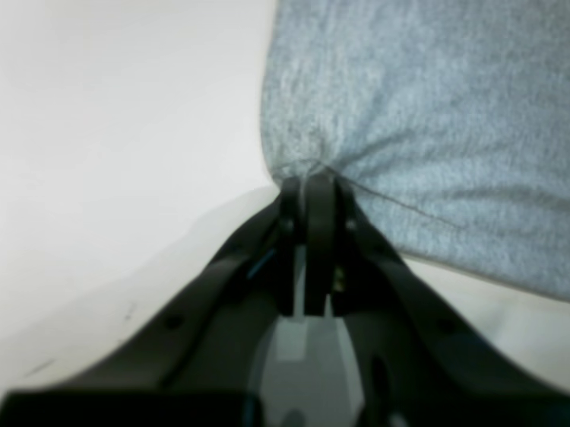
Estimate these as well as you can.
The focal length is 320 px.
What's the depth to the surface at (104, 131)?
Roughly 0.128 m from the viewpoint.
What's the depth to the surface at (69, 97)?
Roughly 0.124 m from the viewpoint.
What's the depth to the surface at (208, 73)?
Roughly 0.139 m from the viewpoint.
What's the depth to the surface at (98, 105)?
Roughly 0.127 m from the viewpoint.
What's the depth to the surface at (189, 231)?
Roughly 0.138 m from the viewpoint.
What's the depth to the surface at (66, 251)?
Roughly 0.125 m from the viewpoint.
